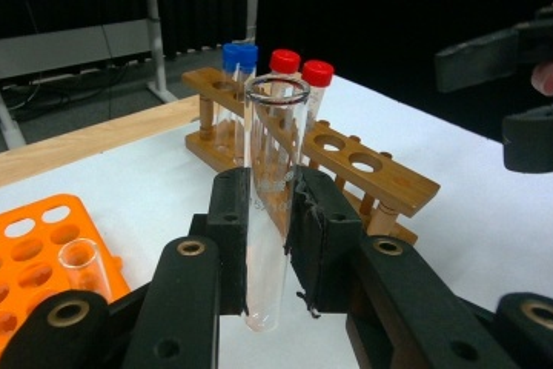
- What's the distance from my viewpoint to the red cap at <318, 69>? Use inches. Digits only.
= 8.9
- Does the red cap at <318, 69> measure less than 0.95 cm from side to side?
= No
